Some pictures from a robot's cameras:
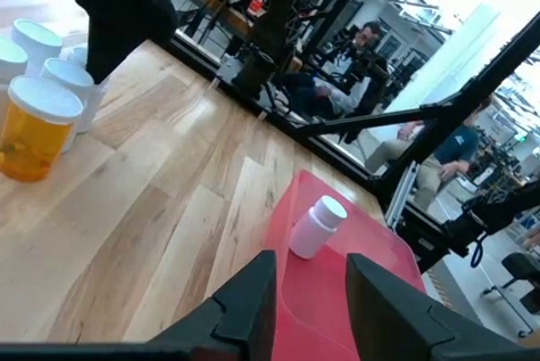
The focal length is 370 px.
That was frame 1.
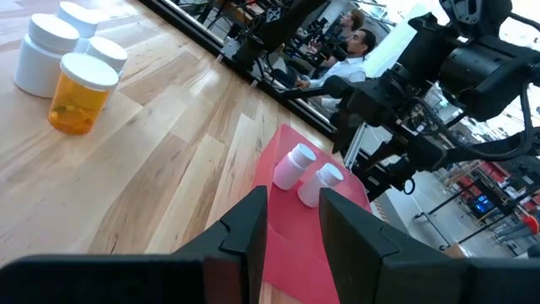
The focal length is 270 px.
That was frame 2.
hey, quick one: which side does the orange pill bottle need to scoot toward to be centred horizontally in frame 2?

right

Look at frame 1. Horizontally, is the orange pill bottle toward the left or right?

left

